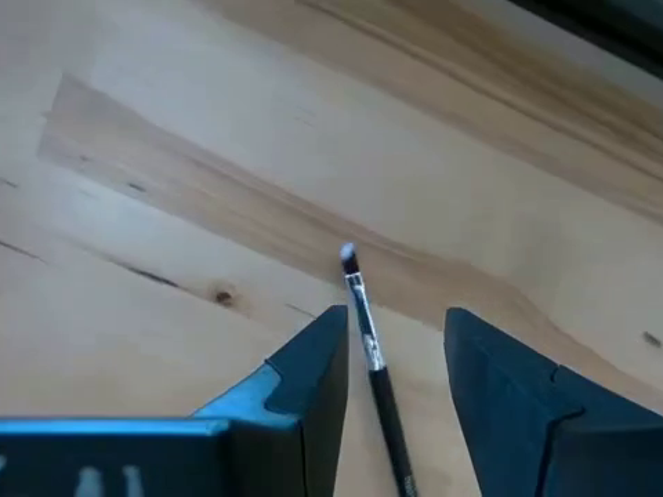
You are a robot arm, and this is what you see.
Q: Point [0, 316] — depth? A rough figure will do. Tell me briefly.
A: The scene depth at point [0, 316] is 141 millimeters.
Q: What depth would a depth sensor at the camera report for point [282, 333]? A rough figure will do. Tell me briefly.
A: The distance between the lens and point [282, 333] is 137 millimeters.
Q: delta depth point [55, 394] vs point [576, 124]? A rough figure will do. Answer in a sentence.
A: Behind point [576, 124], at a greater camera distance, sits point [55, 394], by 22 millimeters.
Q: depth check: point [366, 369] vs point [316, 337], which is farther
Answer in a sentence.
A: Out of point [366, 369] and point [316, 337], the one further from the camera is point [366, 369].
